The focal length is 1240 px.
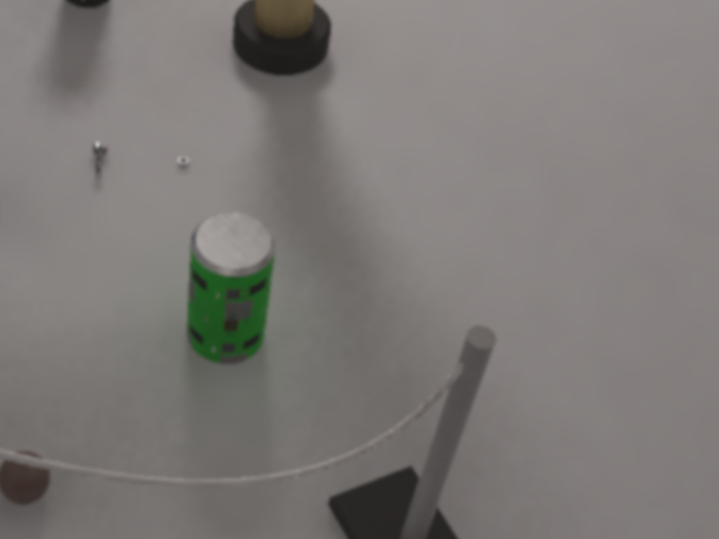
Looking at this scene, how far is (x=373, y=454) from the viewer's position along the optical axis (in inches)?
39.03

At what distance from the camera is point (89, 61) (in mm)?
1251

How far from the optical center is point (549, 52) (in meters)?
1.351

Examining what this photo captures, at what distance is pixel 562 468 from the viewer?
39.72 inches

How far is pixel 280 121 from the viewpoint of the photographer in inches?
48.33

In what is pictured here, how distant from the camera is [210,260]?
939mm

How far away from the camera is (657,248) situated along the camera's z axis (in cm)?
118.0
